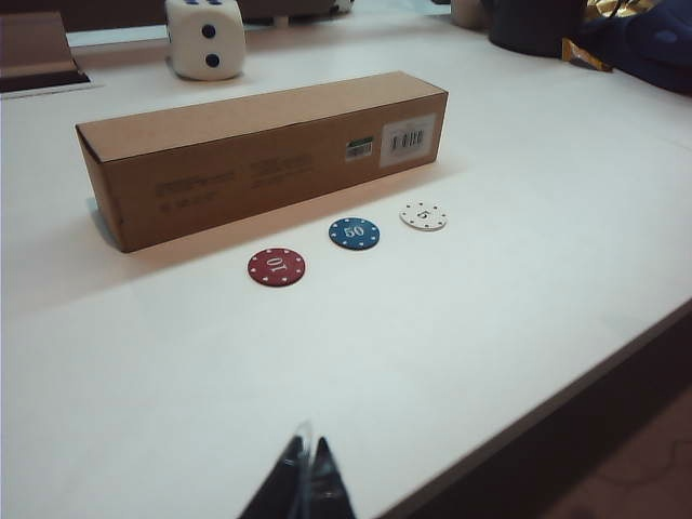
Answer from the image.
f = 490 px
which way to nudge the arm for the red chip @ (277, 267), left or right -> left
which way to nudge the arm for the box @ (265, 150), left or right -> left
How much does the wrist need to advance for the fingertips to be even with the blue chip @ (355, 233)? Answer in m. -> about 0.271 m
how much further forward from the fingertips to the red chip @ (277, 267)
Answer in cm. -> about 22.3 cm
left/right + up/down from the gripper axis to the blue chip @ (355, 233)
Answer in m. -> right 0.007 m, then down 0.082 m
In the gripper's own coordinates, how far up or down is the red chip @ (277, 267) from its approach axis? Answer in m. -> down 0.086 m
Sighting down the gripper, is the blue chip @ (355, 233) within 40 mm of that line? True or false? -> false
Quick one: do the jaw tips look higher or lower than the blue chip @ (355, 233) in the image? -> lower
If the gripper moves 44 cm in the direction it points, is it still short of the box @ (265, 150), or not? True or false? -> false
